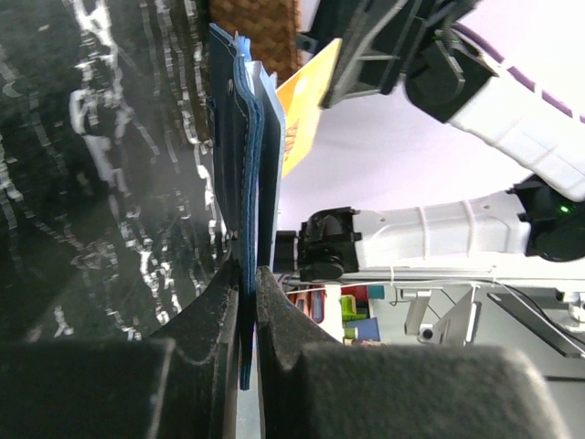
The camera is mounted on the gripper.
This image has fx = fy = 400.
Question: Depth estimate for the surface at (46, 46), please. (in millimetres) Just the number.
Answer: 154

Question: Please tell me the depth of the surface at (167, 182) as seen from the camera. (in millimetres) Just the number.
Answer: 279

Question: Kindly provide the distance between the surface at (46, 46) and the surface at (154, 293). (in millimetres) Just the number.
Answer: 157

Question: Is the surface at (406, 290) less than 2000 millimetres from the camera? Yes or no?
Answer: Yes

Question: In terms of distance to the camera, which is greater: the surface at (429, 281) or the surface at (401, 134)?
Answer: surface at (429, 281)

